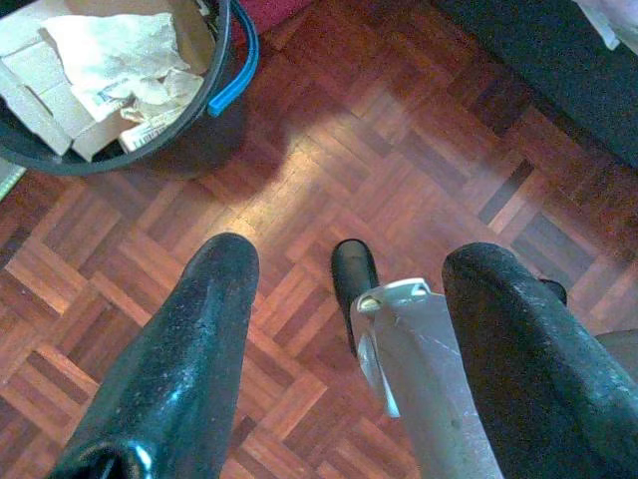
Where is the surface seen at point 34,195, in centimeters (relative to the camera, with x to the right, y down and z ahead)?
(-46.9, -7.5, 66.1)

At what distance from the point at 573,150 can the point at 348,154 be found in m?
0.368

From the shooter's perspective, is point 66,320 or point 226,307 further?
point 66,320

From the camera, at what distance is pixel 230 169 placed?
65.6 cm

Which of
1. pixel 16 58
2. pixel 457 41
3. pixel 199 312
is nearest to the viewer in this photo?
pixel 199 312

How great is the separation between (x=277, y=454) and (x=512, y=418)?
682 mm

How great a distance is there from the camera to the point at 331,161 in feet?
2.130

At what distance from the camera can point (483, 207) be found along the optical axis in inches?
25.66

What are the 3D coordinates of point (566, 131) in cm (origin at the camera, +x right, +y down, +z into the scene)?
(40.5, -17.8, 64.2)

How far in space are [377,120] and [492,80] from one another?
0.199 m

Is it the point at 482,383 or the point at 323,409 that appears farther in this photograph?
the point at 323,409

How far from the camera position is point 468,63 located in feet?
2.107

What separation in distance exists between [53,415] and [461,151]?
31.54 inches

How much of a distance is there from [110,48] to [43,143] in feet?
0.431

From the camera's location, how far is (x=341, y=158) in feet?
2.128

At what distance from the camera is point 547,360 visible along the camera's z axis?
2.43 inches

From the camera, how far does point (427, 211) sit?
25.69 inches

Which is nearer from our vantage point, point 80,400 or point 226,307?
point 226,307

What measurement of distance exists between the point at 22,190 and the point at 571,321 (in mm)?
804

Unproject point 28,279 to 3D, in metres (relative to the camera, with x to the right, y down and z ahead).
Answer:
(-0.481, 0.065, 0.664)

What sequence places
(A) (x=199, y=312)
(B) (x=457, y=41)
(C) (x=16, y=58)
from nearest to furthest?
(A) (x=199, y=312) < (C) (x=16, y=58) < (B) (x=457, y=41)

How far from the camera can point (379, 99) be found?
25.43 inches

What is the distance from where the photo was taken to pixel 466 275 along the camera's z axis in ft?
0.302
